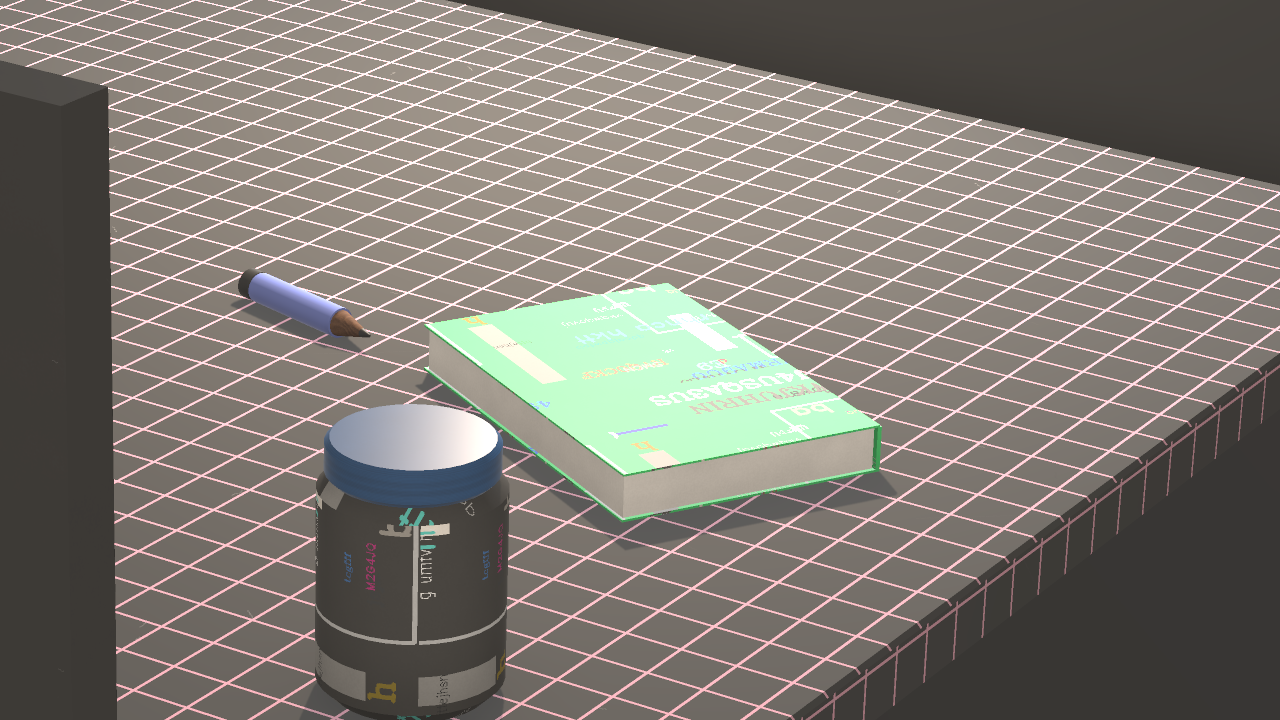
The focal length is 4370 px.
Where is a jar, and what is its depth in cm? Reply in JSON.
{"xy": [411, 563], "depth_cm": 159.9}
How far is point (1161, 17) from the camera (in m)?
2.22
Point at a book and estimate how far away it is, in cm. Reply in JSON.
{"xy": [651, 401], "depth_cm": 187.0}
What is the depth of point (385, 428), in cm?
162.5
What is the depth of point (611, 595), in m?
1.74
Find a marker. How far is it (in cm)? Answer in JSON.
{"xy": [299, 304], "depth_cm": 199.1}
